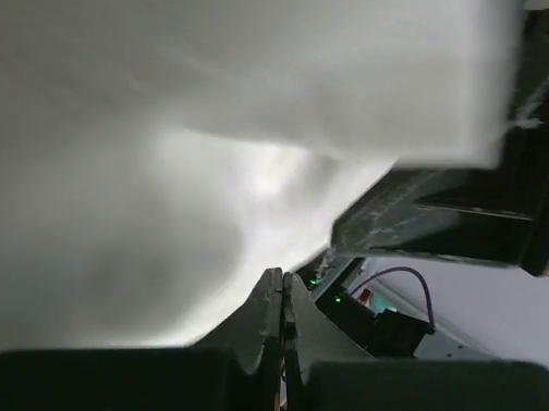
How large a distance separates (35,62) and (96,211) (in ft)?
0.152

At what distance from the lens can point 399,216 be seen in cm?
17.0

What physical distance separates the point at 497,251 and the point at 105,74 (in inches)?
6.36

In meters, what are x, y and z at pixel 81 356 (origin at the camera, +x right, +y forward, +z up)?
(-0.015, 0.034, -0.012)

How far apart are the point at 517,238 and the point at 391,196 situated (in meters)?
0.059

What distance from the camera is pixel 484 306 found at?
2.556 feet

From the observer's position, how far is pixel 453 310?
823mm

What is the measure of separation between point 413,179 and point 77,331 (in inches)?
5.12

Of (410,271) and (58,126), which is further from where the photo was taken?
(410,271)

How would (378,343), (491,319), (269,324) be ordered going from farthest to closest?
(491,319) > (378,343) > (269,324)

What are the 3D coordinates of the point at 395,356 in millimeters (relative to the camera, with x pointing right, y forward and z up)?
(144, 492, -179)

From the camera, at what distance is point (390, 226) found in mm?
171

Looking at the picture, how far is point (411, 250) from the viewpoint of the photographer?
0.570 ft

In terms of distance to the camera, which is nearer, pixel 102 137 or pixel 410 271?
pixel 102 137

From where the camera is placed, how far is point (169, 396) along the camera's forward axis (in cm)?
3.1

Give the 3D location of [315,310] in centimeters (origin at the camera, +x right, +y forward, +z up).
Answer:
(1.0, 10.1, -2.5)

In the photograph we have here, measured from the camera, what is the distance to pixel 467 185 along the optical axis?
0.173 meters

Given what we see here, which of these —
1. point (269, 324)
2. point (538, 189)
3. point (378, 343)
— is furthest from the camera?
point (378, 343)

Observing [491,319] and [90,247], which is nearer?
[90,247]

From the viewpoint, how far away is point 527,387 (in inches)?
1.22

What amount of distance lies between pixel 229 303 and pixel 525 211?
12.7cm

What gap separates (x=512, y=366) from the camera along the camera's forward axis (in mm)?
32

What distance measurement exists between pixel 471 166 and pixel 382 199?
0.040 m
